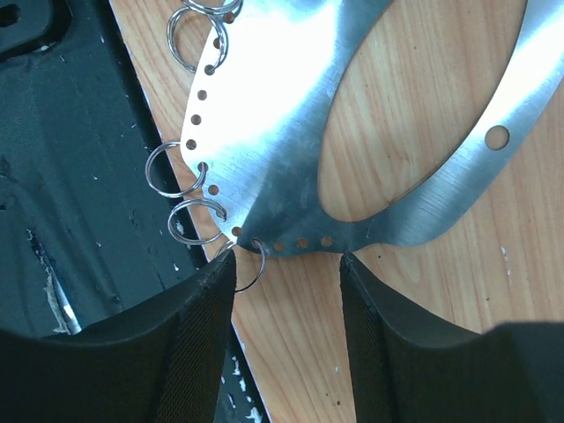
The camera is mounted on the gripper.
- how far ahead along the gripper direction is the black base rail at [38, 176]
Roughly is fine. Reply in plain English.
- 0.03m or so.
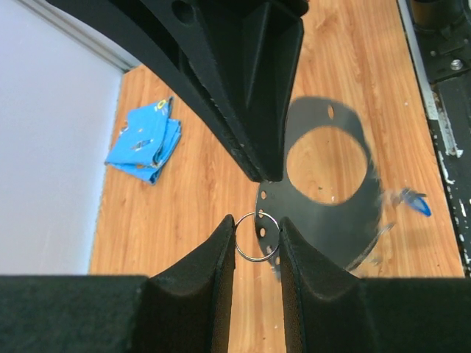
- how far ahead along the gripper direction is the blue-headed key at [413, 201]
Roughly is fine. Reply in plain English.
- 0.15m or so.
